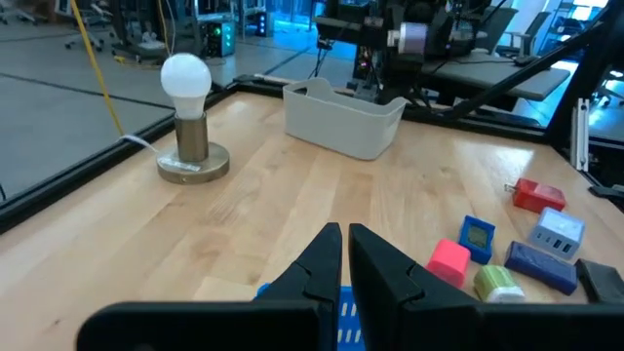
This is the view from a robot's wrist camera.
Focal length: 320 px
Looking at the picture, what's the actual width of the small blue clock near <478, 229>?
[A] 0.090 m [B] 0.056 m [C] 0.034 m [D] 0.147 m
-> [C]
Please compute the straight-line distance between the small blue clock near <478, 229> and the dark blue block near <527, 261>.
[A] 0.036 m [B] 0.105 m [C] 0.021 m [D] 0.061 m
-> [D]
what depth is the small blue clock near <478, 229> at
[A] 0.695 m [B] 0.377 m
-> [B]
